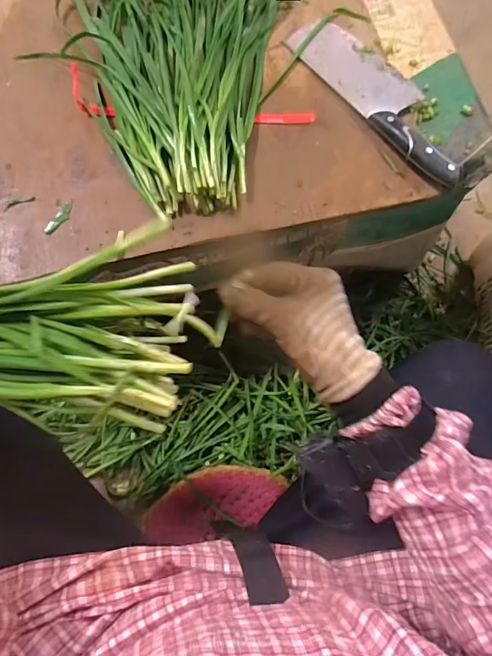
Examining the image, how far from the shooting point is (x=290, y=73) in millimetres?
492

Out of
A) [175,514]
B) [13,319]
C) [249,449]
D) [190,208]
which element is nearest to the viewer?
[13,319]

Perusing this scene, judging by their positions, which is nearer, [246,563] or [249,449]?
[246,563]

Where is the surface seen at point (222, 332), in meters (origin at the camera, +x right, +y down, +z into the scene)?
(-0.019, 0.004, 0.339)

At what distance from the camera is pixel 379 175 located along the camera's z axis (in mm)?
446

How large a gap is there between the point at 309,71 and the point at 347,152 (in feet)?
0.41

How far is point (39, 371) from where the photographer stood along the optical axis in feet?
0.83

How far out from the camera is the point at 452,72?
0.50m

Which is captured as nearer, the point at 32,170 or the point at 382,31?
the point at 32,170

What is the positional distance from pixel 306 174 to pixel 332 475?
0.32m

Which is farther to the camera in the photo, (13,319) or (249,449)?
(249,449)

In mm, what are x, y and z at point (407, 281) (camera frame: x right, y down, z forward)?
(325, -93, 813)

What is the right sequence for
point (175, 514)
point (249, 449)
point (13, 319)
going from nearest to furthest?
point (13, 319) → point (175, 514) → point (249, 449)

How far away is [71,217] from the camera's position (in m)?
0.45

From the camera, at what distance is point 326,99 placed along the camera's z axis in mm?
475

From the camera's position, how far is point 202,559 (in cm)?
33.4

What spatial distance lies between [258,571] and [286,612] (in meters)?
0.07

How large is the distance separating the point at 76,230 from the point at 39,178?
0.269 ft

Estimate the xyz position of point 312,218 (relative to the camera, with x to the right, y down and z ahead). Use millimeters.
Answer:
(72, -118, 439)

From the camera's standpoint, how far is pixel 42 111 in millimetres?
484

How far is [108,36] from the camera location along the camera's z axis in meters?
0.49

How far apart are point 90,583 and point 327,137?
499 millimetres

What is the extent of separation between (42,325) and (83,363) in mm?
34
